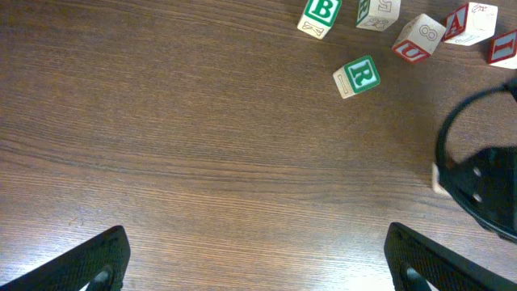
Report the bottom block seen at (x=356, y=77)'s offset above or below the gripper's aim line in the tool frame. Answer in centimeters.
The gripper should go 2.1 cm up.

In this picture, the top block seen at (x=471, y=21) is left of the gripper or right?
Should be right.

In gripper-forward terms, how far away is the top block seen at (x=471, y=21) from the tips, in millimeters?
Approximately 216 mm.

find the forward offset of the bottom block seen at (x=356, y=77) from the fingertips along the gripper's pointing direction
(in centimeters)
That'd be 18.5 cm.

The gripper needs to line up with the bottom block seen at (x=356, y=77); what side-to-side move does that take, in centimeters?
Just about 9.4 cm to the right.

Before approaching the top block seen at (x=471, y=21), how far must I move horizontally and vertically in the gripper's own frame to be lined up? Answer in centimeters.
Move the gripper 21.1 cm to the right and 7.0 cm up.

